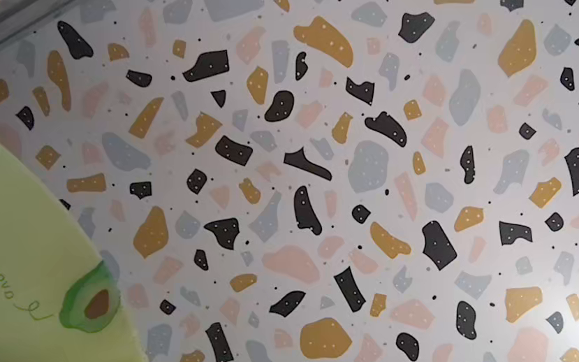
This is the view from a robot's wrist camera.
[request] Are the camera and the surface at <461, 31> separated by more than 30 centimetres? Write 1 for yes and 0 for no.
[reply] 1
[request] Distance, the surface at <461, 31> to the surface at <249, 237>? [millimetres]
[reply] 342 millimetres.
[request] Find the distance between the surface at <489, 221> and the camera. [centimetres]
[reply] 53.8 centimetres.
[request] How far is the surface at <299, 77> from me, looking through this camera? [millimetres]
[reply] 565 millimetres.
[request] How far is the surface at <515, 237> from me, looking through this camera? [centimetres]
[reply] 53.4 centimetres.
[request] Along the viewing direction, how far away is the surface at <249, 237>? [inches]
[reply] 23.3 inches.
